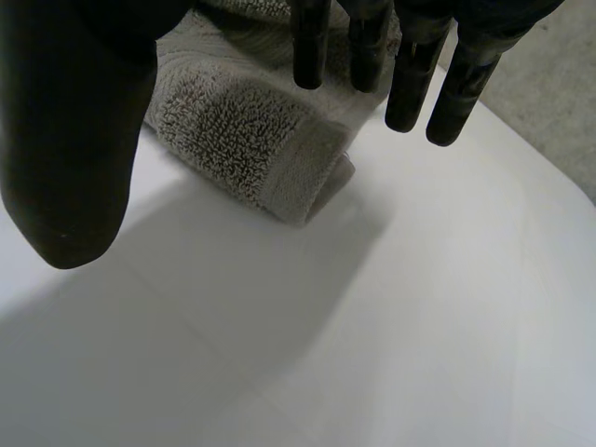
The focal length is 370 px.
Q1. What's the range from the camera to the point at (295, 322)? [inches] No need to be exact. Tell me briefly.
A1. Relative to the camera, the point at (295, 322) sits at a depth of 6 inches.

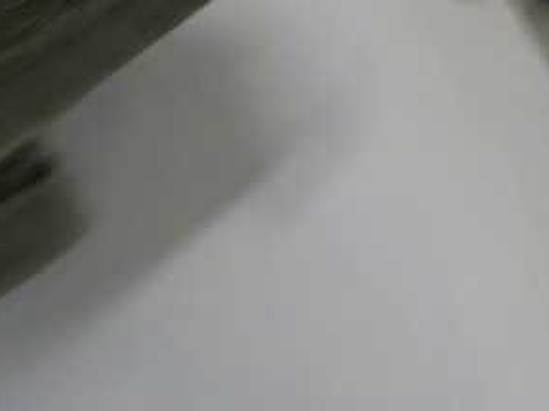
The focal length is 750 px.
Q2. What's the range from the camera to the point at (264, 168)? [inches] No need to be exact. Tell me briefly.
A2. Relative to the camera, the point at (264, 168) sits at a depth of 10 inches.

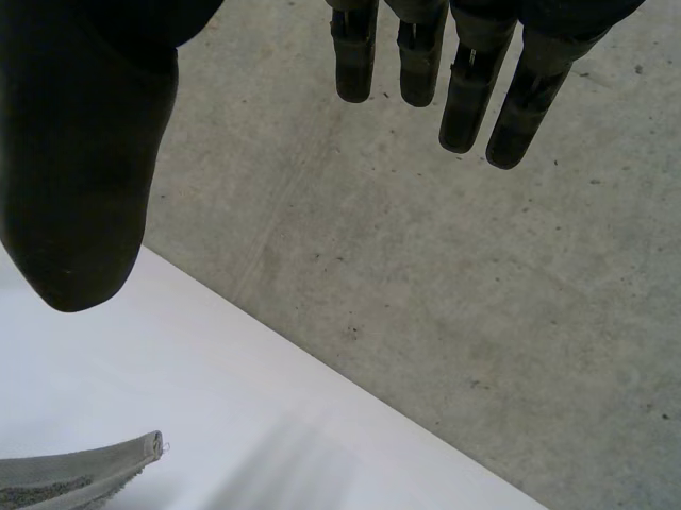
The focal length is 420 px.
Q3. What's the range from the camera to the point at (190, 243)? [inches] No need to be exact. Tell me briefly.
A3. Relative to the camera, the point at (190, 243) sits at a depth of 30 inches.

